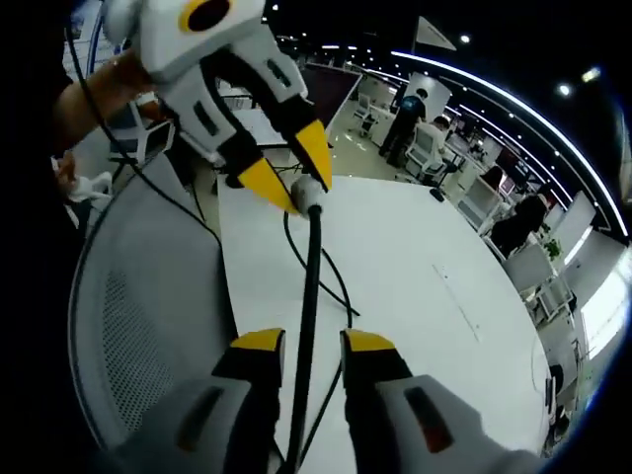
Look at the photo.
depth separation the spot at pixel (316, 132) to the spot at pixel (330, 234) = 41 cm.
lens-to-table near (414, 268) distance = 54 cm.
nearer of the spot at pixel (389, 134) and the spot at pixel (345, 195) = The spot at pixel (345, 195).
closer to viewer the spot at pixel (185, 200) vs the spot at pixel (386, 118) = The spot at pixel (185, 200).
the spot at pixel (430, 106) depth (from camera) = 431 cm.
